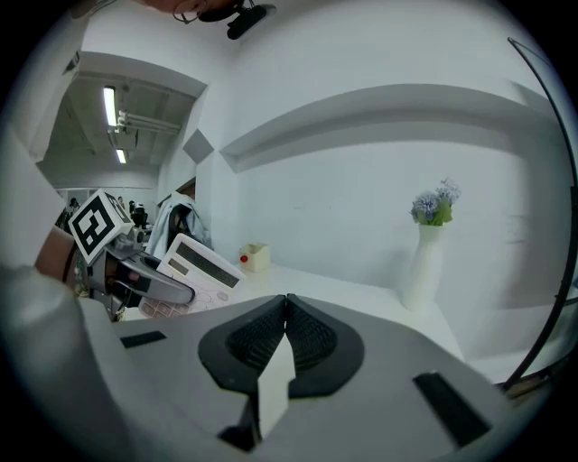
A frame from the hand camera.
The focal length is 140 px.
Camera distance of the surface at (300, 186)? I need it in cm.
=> 68.1 centimetres
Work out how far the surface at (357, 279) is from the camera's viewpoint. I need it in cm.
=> 54.6 centimetres
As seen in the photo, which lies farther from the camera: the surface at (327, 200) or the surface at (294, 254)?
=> The surface at (294, 254)
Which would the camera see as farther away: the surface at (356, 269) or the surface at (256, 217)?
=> The surface at (256, 217)
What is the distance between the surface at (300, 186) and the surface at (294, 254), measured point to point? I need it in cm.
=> 36.4 centimetres
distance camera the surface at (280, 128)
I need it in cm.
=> 63.7 centimetres
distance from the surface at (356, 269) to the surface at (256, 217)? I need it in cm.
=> 65.5 centimetres
